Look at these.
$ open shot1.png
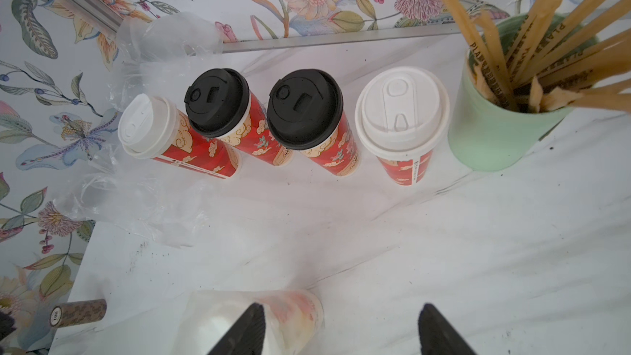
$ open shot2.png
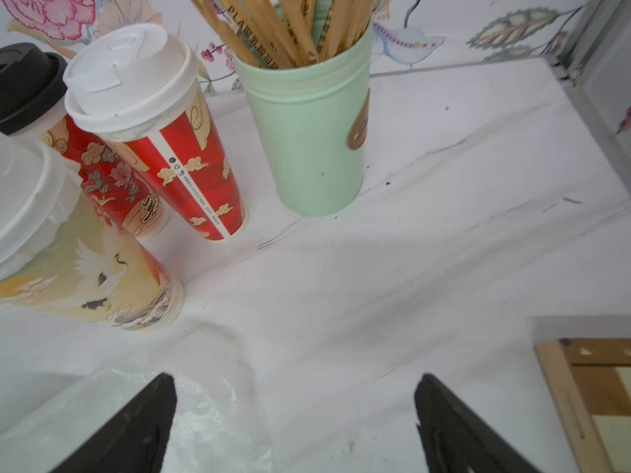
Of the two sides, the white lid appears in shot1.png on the left.
